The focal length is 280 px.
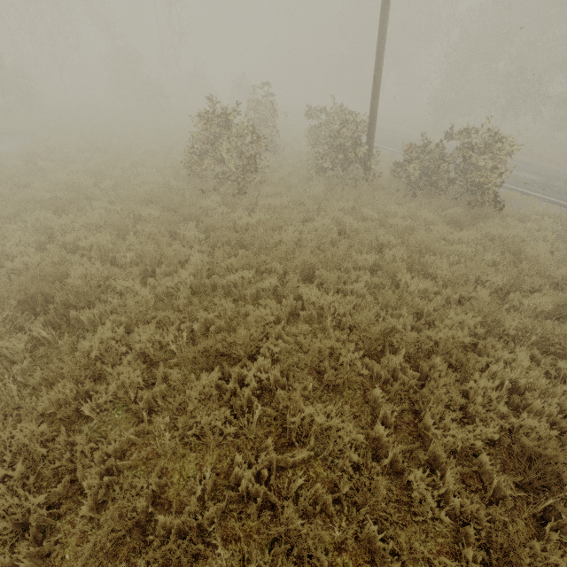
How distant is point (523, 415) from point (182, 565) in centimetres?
430

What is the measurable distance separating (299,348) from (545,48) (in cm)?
2827

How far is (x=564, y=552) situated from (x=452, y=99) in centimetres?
3091

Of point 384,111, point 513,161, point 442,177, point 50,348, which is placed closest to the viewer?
point 50,348

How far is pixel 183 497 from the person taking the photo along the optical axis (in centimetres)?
310

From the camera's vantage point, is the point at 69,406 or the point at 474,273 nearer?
the point at 69,406

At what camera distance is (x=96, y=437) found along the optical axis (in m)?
3.46

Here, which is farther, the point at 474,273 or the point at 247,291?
the point at 474,273

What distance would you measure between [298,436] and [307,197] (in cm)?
827

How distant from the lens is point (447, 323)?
488 cm

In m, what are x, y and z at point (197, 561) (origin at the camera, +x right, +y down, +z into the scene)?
(-0.82, 2.65, 2.71)

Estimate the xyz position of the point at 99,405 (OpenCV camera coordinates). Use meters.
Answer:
(-2.45, 1.63, 3.78)

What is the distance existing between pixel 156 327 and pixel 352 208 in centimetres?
768

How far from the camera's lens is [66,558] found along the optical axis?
2.67m

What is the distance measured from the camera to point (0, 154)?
11.4 metres

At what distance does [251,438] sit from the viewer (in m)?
3.65

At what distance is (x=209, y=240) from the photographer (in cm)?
721

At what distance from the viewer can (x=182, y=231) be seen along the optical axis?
7.52m

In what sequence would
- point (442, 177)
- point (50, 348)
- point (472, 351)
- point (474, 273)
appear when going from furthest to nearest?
point (442, 177), point (474, 273), point (472, 351), point (50, 348)

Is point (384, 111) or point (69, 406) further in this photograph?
point (384, 111)

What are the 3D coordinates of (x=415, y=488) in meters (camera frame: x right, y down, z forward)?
(1.39, 2.15, 2.97)

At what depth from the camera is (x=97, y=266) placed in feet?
17.8
